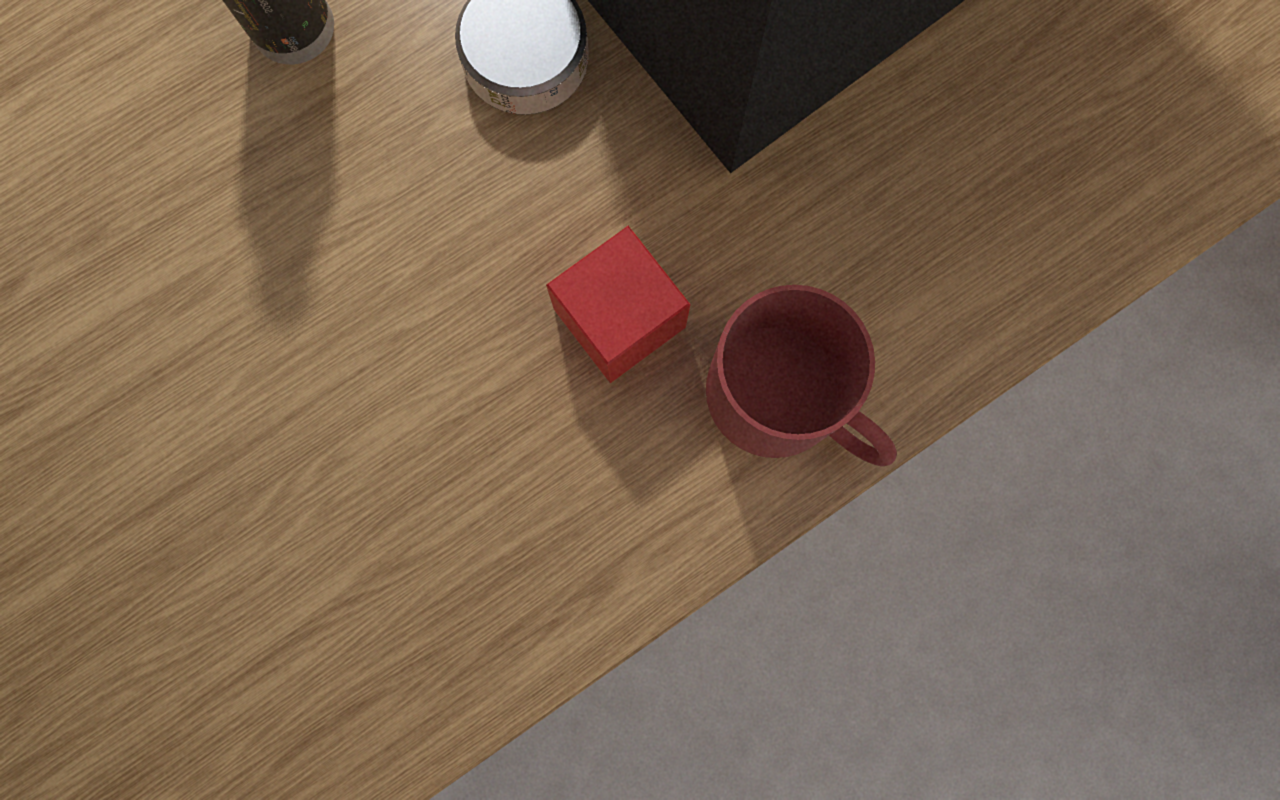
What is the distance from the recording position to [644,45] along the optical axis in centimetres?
65.3

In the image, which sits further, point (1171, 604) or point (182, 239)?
point (1171, 604)

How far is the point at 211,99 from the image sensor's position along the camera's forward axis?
0.679 metres

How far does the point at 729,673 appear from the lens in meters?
1.531

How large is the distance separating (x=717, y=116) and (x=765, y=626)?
1.065m

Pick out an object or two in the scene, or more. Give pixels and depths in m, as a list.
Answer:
- mug [795,376]: 0.645 m

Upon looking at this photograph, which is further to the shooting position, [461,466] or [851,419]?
[461,466]

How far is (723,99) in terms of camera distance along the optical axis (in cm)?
59.7

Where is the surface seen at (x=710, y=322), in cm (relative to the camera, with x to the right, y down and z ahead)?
(4.6, -5.0, 65.5)

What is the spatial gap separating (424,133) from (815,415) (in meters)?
0.318

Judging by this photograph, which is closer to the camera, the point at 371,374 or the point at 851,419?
the point at 851,419

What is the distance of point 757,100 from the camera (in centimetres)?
57.8

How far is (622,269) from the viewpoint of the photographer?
0.598 meters

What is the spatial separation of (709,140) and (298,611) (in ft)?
1.302

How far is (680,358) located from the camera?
25.63 inches

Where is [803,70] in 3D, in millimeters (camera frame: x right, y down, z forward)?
(95, -191, 587)

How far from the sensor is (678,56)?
61.4 centimetres

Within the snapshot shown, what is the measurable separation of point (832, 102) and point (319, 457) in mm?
409
